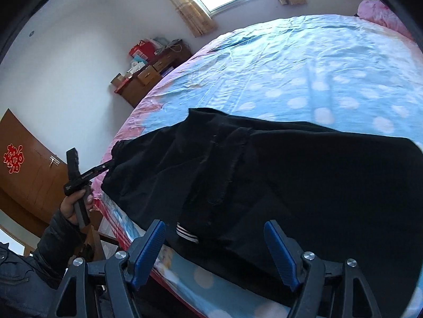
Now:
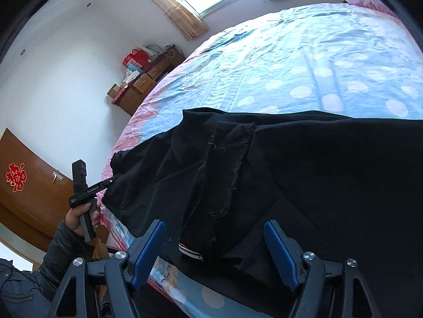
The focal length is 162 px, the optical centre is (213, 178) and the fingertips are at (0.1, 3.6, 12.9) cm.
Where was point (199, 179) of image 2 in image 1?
[200, 171]
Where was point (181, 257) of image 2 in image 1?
[178, 240]
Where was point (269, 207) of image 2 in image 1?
[259, 201]
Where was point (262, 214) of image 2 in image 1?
[253, 206]
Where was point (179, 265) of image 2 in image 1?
[175, 246]
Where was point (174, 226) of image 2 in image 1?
[173, 210]
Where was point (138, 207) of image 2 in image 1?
[138, 194]
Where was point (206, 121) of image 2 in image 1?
[209, 121]
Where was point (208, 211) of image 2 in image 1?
[206, 199]
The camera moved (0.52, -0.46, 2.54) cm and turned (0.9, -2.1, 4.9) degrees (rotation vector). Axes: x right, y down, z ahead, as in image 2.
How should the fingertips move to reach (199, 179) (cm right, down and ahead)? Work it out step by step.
Same point in image 1: (200, 171)
Lens distortion: small
Without the rotation = (200, 171) rotated by (-0.9, 2.1, -4.9) degrees = (206, 174)
Parallax in x = 206 - 199 = 7 px, too small to triangulate
Depth by eye: about 16.8 cm
Right of the camera = (x - centre x) * depth / focal length = (199 - 213) * 16.8 / 162 = -1.5 cm
Down from the camera = (y - centre y) * depth / focal length = (179 - 178) * 16.8 / 162 = 0.1 cm
Offset = (right, down, depth) - fingertips = (-1.5, 0.1, 16.8) - (0.1, 3.6, 12.9) = (-1.6, -3.5, 3.9) cm
Between the fingers? no
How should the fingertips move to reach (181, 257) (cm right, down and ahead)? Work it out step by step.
Same point in image 1: (178, 240)
Lens distortion: too large to triangulate
Depth by eye: about 16.5 cm
Right of the camera: about -3.7 cm
Down from the camera: about 8.9 cm
Offset = (right, down, depth) - fingertips = (-3.7, 8.9, 16.5) - (0.1, 3.6, 12.9) = (-3.8, 5.3, 3.6) cm
Between the fingers? no
